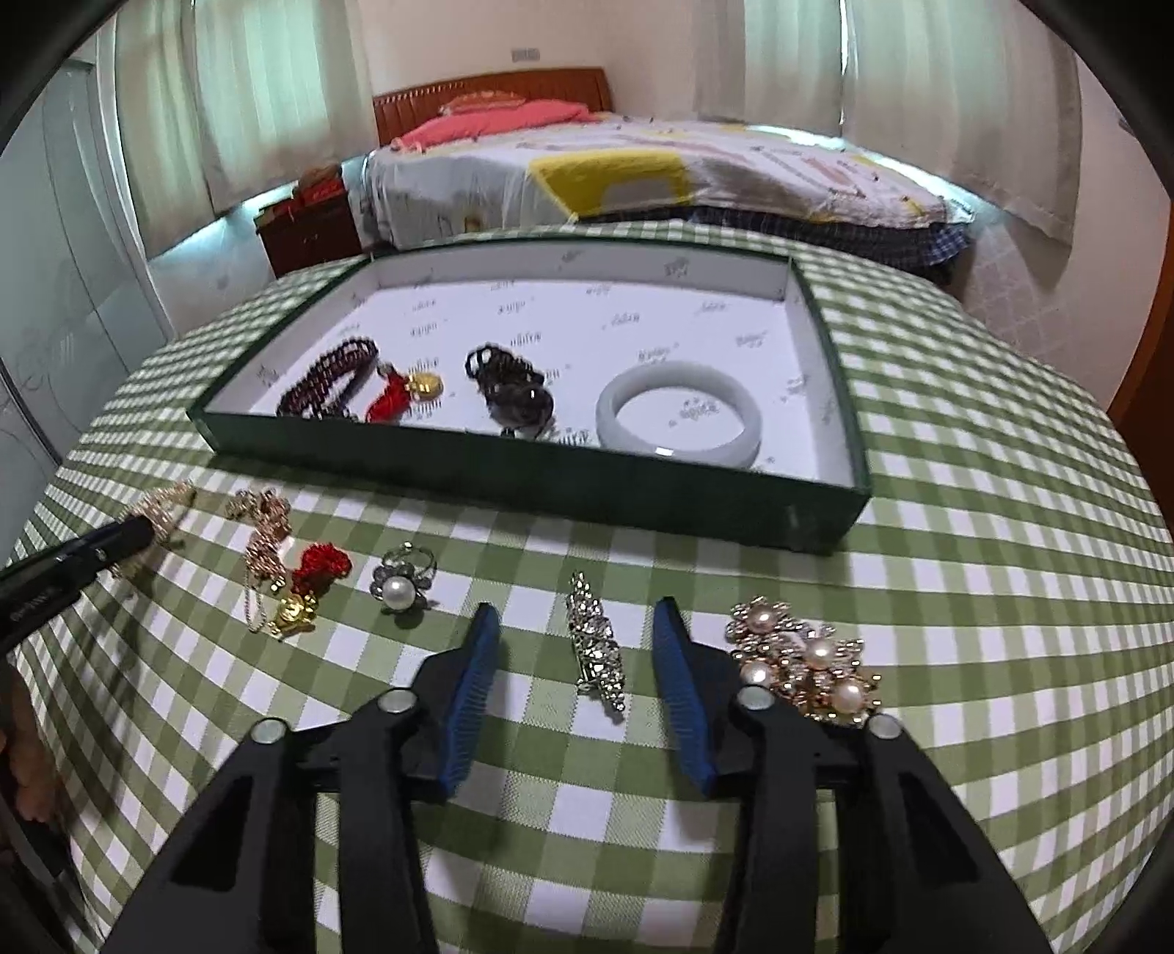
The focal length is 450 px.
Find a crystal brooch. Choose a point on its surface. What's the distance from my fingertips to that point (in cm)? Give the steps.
Where the fingertips would meet: at (576, 628), depth ~ 12.9 cm
Crystal brooch: at (596, 643), depth ~ 12.3 cm
Forward = object depth - fingertip depth = 12.3 - 12.9 = -0.6 cm
Right of the fingertips ~ 0.6 cm
Down from the fingertips ~ 0.3 cm
Straight-line distance = sqrt(forward**2 + right**2 + down**2) = sqrt((-0.6)**2 + 0.6**2 + 0.3**2) = 0.9 cm
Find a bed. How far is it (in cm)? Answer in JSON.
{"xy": [661, 169], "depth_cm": 45.5}
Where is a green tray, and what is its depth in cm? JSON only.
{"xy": [514, 470], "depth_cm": 14.7}
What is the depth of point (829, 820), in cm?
8.6
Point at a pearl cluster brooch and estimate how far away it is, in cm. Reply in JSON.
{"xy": [804, 665], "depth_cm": 10.5}
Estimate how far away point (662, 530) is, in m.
0.152
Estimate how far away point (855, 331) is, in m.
0.239
